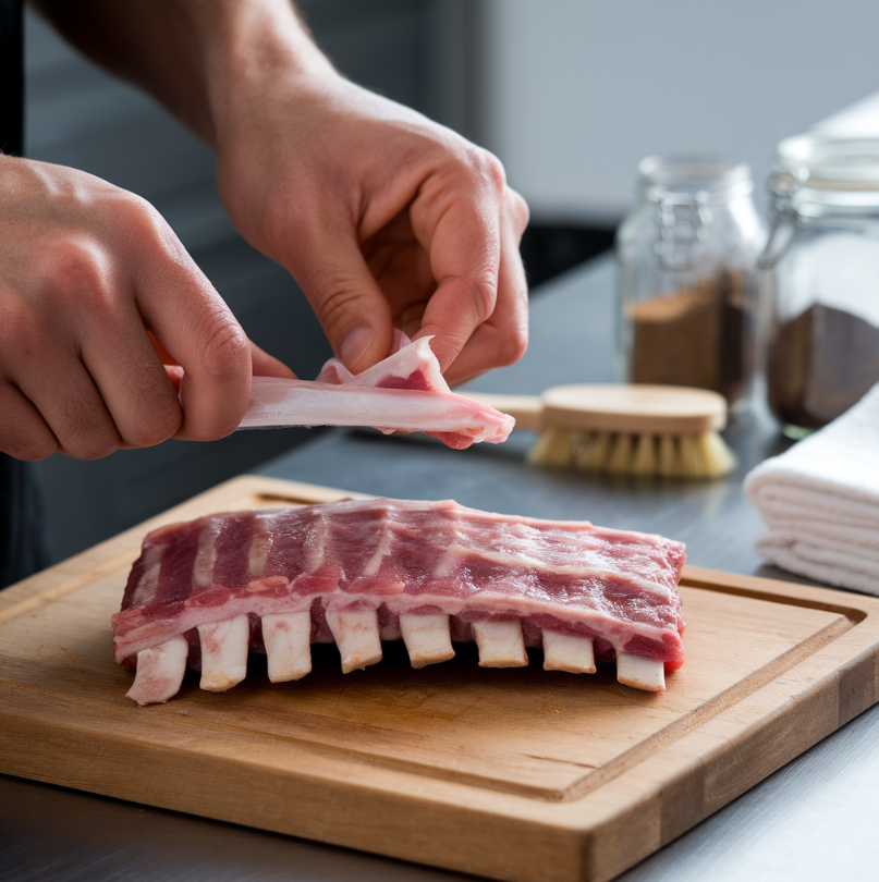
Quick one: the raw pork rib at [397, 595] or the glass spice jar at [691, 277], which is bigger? the raw pork rib
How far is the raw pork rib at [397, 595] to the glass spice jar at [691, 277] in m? 0.399 m
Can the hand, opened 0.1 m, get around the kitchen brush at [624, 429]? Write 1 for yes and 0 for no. 1
